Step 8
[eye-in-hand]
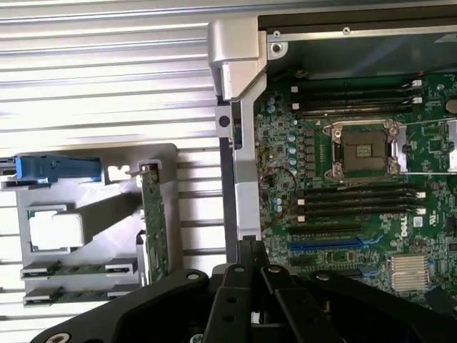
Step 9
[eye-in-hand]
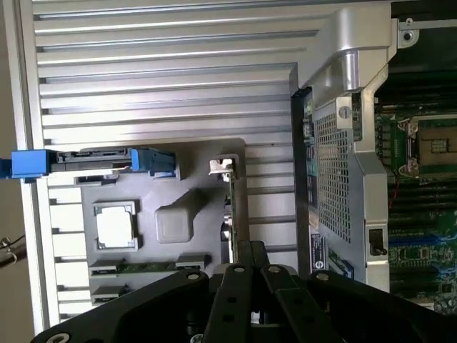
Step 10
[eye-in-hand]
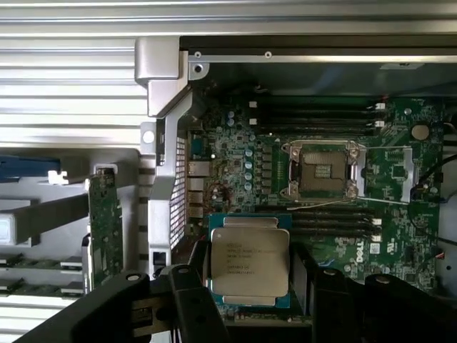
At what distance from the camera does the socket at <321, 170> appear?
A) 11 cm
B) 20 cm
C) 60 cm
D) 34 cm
D)
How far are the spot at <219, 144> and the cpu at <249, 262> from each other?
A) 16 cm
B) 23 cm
B)
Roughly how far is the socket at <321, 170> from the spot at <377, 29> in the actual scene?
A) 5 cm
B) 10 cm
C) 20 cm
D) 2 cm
C)
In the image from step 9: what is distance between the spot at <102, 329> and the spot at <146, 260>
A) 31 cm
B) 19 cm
A)
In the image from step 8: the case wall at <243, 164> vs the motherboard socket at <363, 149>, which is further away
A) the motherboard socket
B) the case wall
A)
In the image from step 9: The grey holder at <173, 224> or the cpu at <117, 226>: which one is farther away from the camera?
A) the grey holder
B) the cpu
B)
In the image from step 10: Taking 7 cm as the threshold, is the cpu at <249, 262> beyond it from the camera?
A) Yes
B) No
A)
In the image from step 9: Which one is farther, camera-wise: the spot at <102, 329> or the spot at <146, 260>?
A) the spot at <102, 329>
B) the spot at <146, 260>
B)
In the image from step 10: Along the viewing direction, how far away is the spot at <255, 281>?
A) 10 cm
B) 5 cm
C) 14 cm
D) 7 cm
C)
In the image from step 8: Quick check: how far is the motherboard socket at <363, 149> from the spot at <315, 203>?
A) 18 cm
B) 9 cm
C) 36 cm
B)
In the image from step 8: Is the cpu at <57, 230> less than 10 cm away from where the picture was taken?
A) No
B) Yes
A)
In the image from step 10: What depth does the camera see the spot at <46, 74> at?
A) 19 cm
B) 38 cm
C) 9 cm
B)
